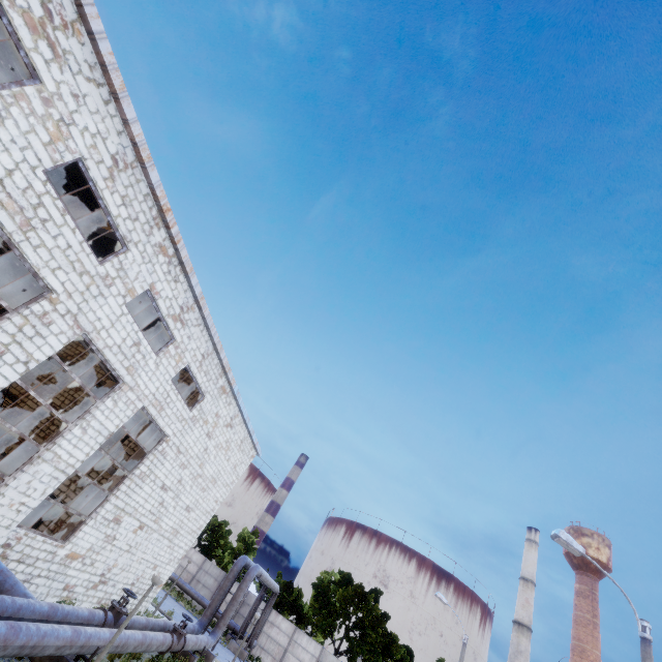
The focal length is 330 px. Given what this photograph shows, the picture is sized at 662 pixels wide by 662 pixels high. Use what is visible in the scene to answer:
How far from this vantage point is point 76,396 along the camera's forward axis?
18.5 m

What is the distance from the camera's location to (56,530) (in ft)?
46.0

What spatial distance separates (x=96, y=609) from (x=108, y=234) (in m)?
13.5

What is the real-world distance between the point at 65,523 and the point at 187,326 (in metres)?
9.57

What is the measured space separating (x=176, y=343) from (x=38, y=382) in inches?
458

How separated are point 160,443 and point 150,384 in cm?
374

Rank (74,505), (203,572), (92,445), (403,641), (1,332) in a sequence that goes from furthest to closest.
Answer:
(403,641)
(203,572)
(74,505)
(92,445)
(1,332)

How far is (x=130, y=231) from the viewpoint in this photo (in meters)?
10.8

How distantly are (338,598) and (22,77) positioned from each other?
4381cm

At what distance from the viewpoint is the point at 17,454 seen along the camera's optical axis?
641 inches

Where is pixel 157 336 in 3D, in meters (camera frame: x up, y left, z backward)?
(-0.33, 10.20, -19.48)

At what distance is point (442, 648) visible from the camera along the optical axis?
77125mm

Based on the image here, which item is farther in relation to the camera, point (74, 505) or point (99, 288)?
point (74, 505)

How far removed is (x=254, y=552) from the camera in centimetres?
3925

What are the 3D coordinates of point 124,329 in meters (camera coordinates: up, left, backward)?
(0.06, 7.40, -11.87)

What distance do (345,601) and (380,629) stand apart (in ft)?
12.9

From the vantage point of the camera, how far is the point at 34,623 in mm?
7809

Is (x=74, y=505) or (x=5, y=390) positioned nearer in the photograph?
(x=74, y=505)

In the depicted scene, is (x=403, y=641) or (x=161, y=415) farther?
(x=403, y=641)

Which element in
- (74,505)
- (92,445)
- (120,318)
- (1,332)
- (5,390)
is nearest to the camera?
(1,332)

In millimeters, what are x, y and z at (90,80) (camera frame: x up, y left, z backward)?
(6447, 6181, -8508)

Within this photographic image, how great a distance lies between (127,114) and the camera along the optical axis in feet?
30.5

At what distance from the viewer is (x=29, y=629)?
7492mm
